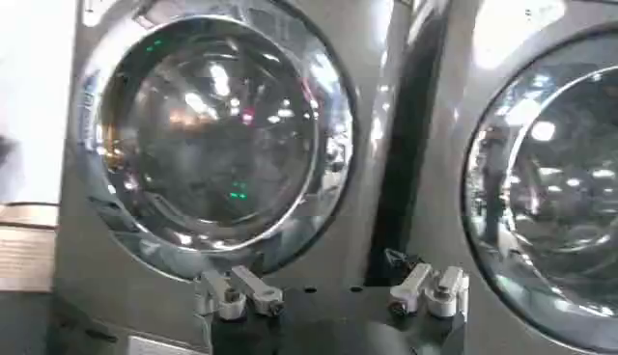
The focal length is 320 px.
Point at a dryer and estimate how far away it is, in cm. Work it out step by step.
Pixel: (228, 133)
Opposite edges: (64, 161), (379, 189)
Apparent size = sqrt((379 - 64)^2 + (189 - 161)^2) = 316 px
True size ≈ 68.0 cm
Depth = focal length * true size / apparent size = 320 * 68.0 / 316 = 68.9 cm
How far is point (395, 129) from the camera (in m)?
0.651
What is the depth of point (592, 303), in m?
0.581
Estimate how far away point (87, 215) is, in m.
0.693
